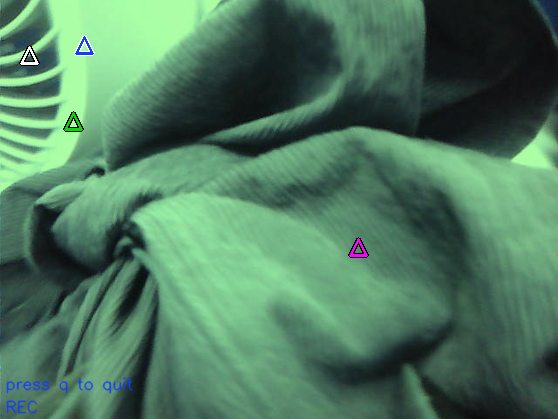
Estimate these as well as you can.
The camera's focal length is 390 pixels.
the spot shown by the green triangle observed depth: 19 cm
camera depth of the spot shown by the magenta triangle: 10 cm
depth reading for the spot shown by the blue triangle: 17 cm
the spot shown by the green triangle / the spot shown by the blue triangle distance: 4 cm
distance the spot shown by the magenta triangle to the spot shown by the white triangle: 18 cm
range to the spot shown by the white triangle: 18 cm
